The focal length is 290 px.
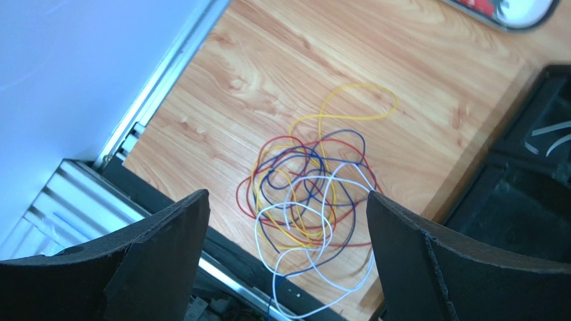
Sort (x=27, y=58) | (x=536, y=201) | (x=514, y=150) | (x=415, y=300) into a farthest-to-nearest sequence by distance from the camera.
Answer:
(x=536, y=201) → (x=514, y=150) → (x=27, y=58) → (x=415, y=300)

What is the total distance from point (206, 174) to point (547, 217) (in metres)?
0.412

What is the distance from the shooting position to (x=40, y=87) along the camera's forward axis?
28.1cm

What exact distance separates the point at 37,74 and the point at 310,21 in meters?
0.298

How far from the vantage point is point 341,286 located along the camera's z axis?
0.350 metres

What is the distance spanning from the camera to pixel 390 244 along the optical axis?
11.6 centimetres

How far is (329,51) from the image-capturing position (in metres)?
0.364

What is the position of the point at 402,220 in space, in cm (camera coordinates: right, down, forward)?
(4.1, 2.1, 10.4)

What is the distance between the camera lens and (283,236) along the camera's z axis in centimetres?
35.6

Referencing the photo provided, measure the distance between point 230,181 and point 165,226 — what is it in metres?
0.266

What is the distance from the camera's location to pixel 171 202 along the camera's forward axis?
0.366m

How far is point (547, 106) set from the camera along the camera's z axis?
12.09 inches

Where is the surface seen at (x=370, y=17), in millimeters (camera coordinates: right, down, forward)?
(103, -185, 364)

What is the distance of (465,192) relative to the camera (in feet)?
1.042

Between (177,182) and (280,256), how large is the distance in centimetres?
15.9

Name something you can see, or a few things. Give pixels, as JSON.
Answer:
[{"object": "cables", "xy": [315, 200]}]

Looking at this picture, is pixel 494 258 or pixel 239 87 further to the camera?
pixel 239 87

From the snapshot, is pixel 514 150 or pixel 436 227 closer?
pixel 436 227
